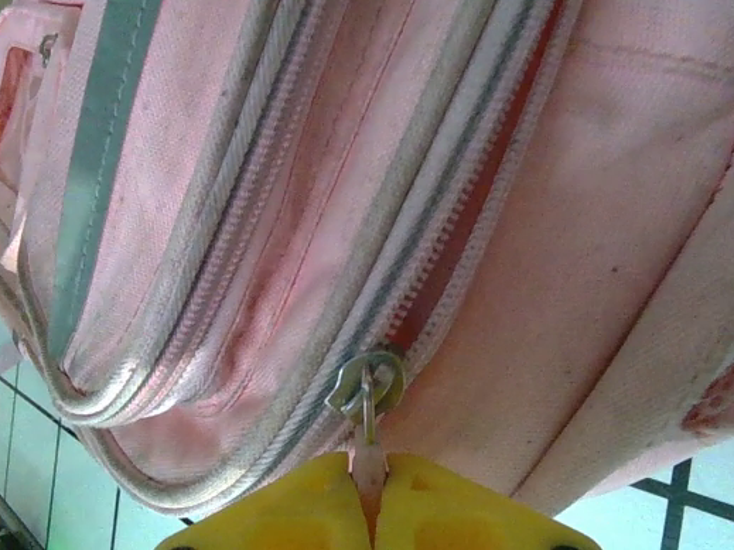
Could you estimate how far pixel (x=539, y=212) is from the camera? Roughly 11.4 cm.
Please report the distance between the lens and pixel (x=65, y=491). The camera is 39.5 cm from pixel (x=65, y=491).
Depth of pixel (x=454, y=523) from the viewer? I'd estimate 7.0 cm.
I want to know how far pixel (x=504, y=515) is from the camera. Maybe 6.9 cm.
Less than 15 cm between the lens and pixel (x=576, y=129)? Yes.
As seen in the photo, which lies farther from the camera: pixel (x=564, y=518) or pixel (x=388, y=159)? Pixel (x=564, y=518), it's more distant.
